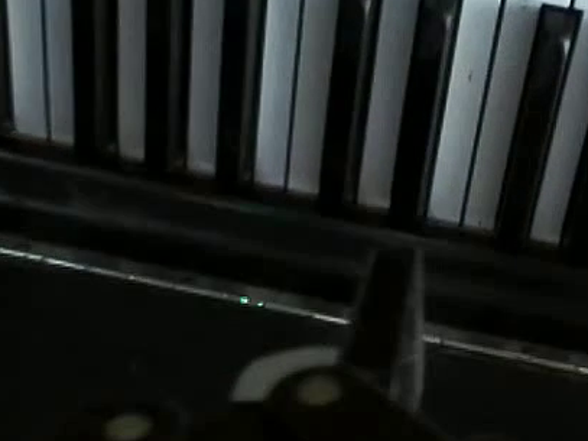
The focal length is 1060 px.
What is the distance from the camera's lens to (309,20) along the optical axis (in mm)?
378

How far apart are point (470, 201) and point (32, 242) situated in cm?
16.2

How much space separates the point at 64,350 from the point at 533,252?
17.0 cm

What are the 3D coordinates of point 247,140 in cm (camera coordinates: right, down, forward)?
(-1.6, -3.0, 40.6)

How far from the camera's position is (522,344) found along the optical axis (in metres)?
0.38

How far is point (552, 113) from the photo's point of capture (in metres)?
0.36

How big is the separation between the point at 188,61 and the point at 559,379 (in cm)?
17.8

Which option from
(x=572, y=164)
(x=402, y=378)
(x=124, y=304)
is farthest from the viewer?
(x=124, y=304)

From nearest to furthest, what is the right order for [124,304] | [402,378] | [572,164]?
[402,378], [572,164], [124,304]

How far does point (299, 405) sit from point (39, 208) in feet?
1.05

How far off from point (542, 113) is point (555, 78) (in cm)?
1.4

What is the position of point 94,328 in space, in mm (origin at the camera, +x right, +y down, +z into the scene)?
(-68, 38, 399)

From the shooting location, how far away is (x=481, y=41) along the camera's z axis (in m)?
0.36

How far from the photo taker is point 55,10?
1.331 ft

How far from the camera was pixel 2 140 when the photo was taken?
1.429 feet

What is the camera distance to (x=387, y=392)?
12.3 cm

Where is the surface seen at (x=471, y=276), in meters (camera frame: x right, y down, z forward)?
(0.066, 0.021, 0.393)

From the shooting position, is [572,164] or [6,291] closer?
[572,164]

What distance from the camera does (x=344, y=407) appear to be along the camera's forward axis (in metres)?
0.12

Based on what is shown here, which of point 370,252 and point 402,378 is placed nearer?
point 402,378

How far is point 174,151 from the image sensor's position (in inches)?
16.43

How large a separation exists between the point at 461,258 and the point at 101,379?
13.2 cm
